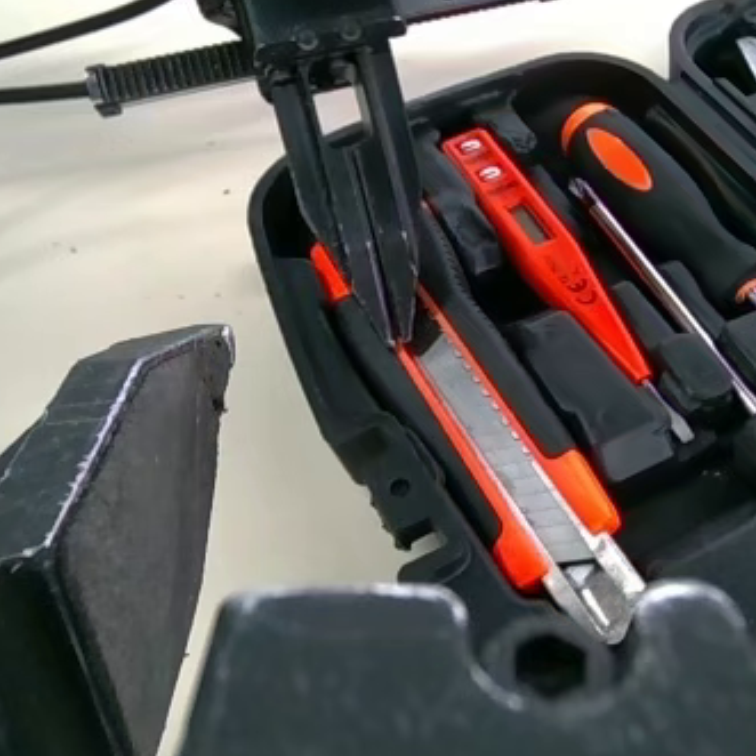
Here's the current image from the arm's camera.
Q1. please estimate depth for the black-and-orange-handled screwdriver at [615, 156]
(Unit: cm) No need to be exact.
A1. 28 cm

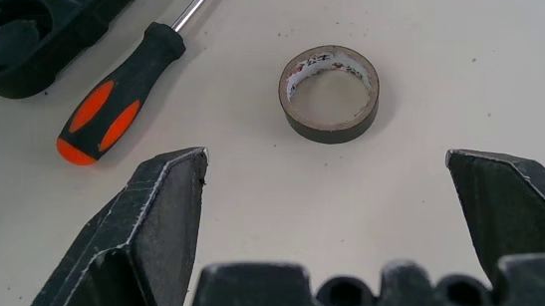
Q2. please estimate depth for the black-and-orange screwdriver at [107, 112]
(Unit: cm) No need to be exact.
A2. 21 cm

